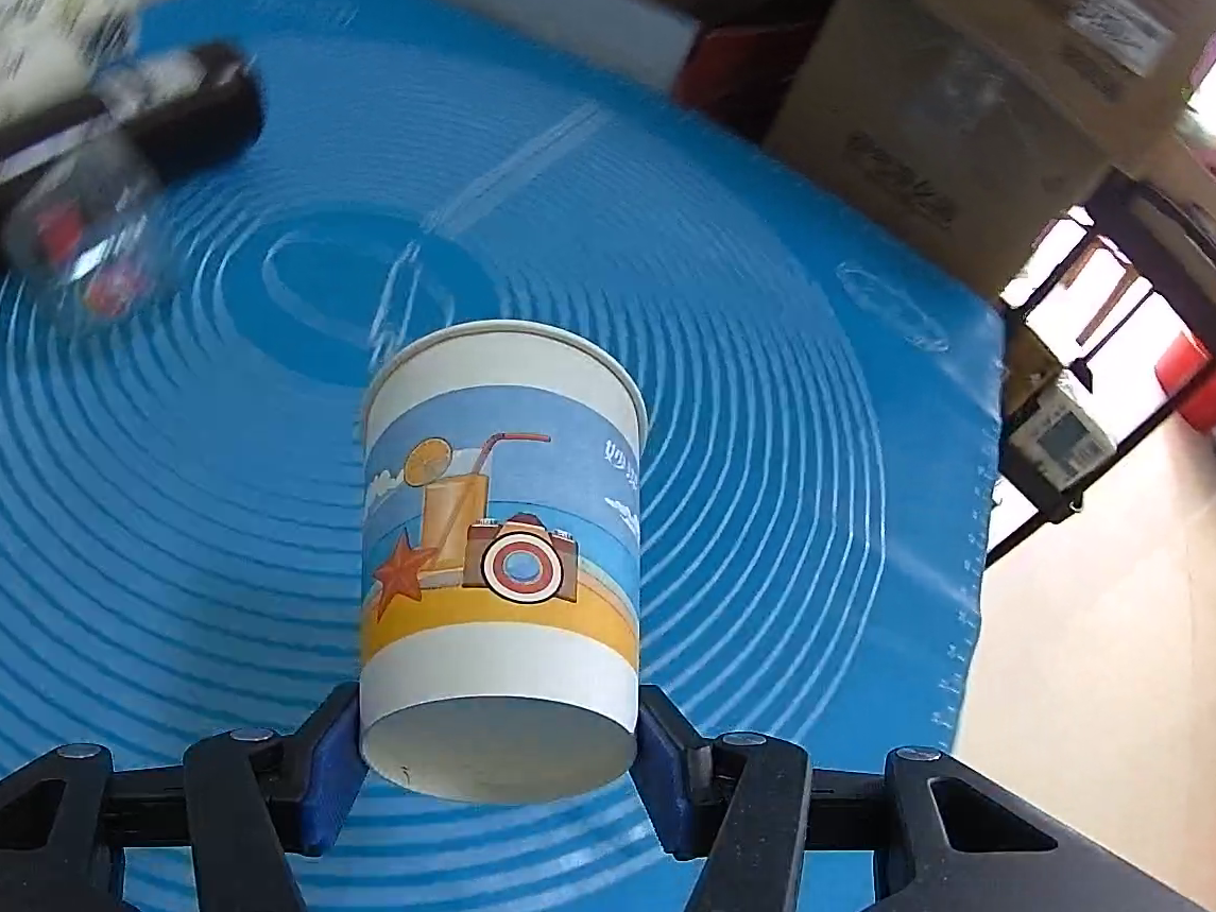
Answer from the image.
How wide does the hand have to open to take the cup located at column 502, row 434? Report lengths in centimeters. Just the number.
4.7
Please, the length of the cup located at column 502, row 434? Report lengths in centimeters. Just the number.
8.7
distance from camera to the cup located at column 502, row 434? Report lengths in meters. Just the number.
0.135
